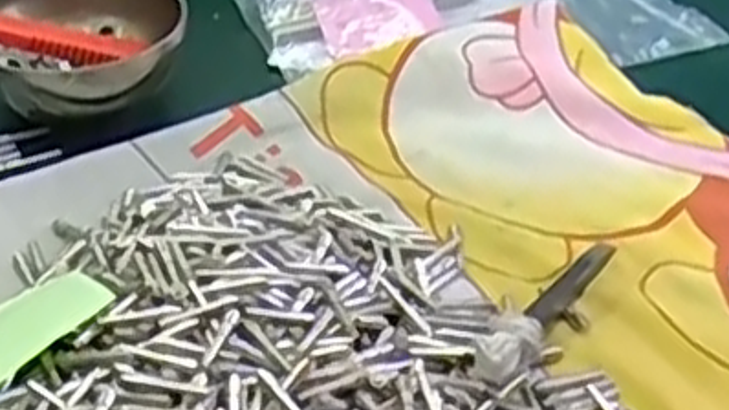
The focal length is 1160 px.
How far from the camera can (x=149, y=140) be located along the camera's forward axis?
0.532 m

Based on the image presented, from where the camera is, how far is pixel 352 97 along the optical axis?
1.830 ft

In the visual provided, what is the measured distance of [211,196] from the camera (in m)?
0.483

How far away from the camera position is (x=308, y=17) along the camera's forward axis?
2.056 feet

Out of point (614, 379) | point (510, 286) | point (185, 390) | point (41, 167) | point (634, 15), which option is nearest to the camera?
point (185, 390)

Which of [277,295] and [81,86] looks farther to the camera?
[81,86]

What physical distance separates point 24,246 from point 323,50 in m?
0.203

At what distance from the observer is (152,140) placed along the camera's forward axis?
1.745 ft

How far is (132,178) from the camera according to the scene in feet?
1.691

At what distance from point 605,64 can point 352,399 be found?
27.3 centimetres

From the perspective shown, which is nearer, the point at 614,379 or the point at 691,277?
the point at 614,379

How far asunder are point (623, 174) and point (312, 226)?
14.9 centimetres

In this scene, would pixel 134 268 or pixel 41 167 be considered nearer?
pixel 134 268

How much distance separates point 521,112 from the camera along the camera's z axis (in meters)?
0.560

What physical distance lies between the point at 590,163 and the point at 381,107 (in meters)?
0.101

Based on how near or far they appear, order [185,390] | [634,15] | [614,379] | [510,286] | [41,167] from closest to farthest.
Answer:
1. [185,390]
2. [614,379]
3. [510,286]
4. [41,167]
5. [634,15]

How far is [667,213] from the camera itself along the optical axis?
1.629ft

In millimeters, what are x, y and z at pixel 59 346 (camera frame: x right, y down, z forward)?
(-104, 48, 394)

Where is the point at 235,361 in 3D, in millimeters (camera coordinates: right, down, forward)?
(-43, 52, 385)

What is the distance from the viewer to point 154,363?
0.382 m

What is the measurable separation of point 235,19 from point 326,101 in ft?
0.381

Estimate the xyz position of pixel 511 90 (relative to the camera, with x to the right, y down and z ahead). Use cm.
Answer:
(7.1, -5.5, 56.5)

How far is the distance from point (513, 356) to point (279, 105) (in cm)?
20.0
